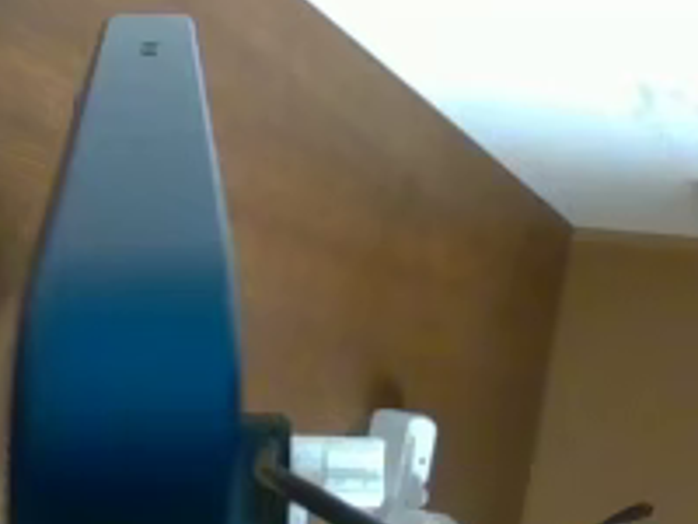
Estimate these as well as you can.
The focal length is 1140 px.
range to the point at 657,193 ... 89.1 centimeters
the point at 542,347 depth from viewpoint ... 104.4 centimeters
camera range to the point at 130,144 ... 8.0 centimeters
